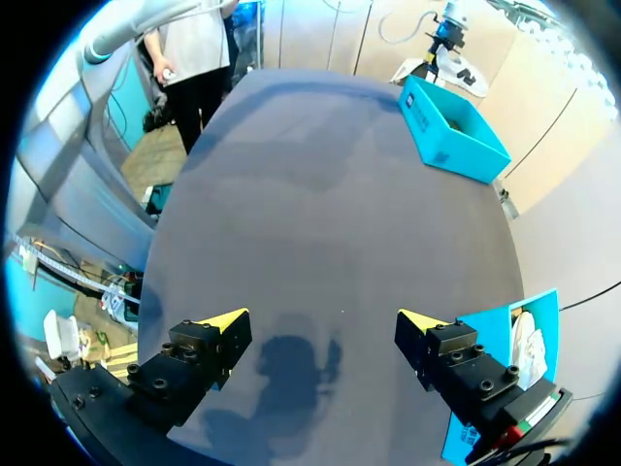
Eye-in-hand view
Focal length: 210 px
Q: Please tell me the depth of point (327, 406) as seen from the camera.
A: I'd say 25 centimeters.
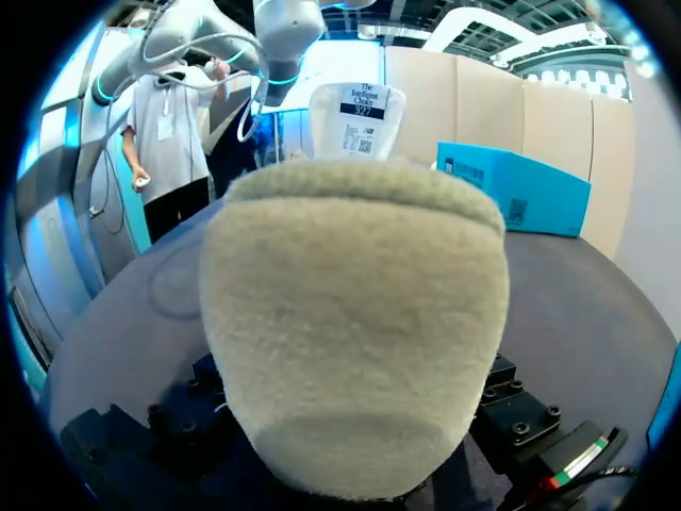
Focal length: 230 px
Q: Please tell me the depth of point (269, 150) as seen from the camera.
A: I'd say 177 centimeters.
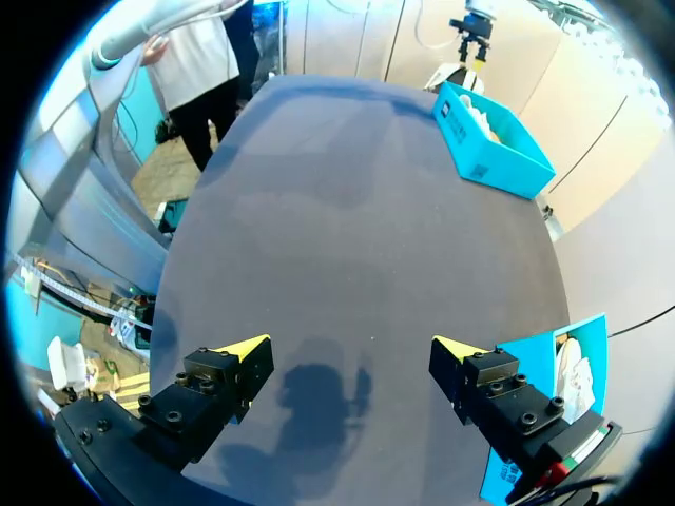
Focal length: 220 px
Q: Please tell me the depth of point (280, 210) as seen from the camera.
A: I'd say 40 centimeters.
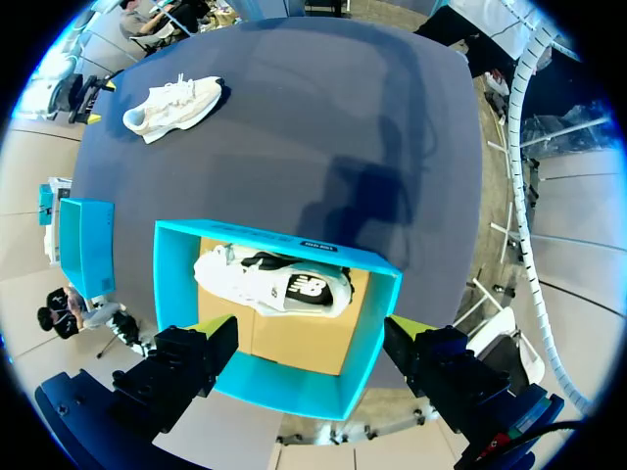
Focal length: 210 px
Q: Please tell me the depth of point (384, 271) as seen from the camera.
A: I'd say 24 centimeters.
